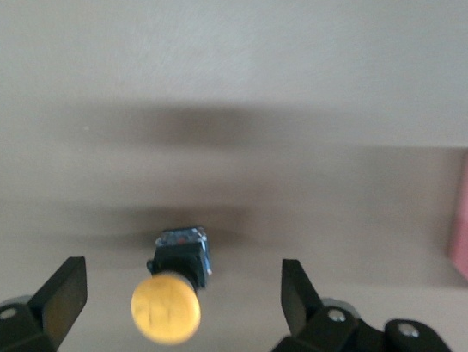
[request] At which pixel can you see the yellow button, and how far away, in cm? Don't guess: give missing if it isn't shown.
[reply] 169,300, 17.5 centimetres
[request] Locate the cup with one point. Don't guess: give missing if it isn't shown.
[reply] missing
